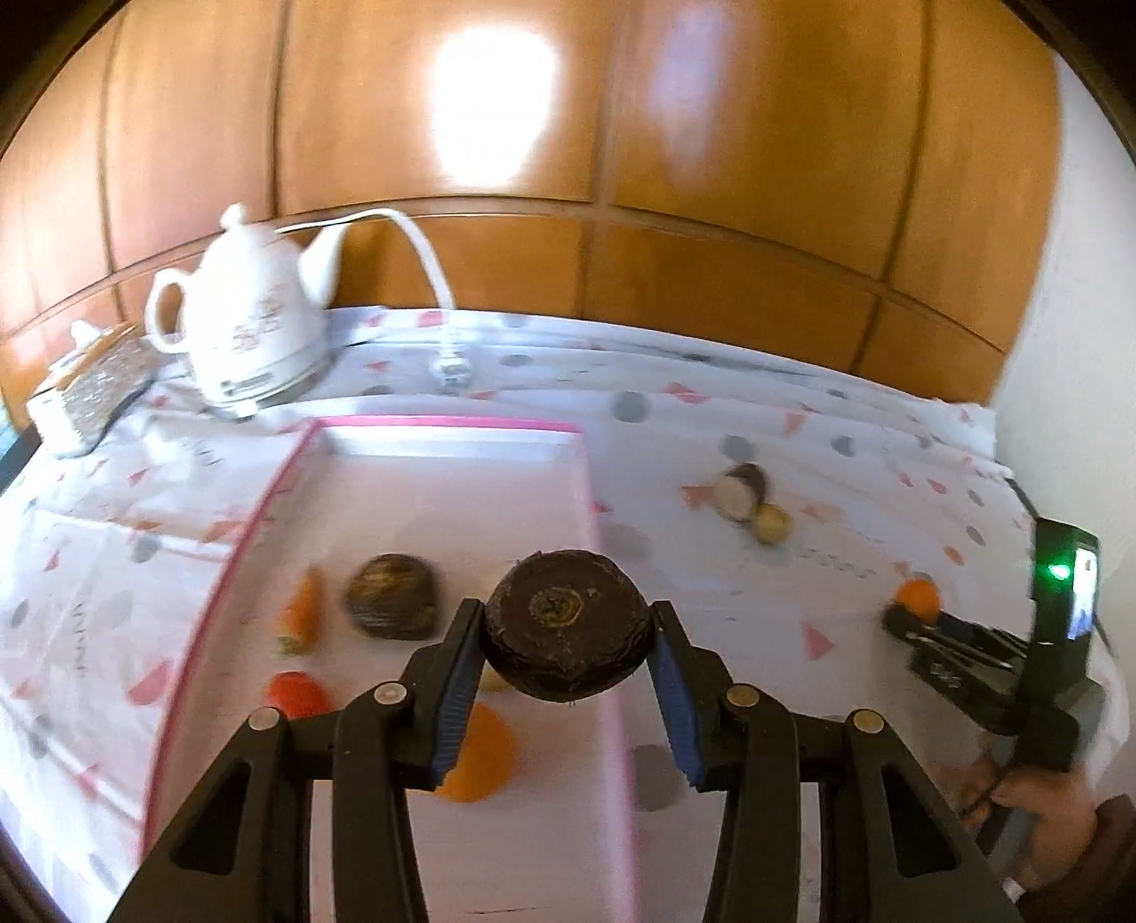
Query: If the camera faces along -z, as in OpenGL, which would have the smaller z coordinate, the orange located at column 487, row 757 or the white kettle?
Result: The white kettle
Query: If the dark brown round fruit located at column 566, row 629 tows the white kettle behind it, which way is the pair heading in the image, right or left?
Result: Right
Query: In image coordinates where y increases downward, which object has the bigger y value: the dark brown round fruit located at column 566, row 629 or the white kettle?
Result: The dark brown round fruit
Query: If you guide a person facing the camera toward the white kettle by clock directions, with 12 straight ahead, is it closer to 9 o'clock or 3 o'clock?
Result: 3 o'clock
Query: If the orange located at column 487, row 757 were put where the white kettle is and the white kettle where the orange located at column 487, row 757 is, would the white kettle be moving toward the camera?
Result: Yes
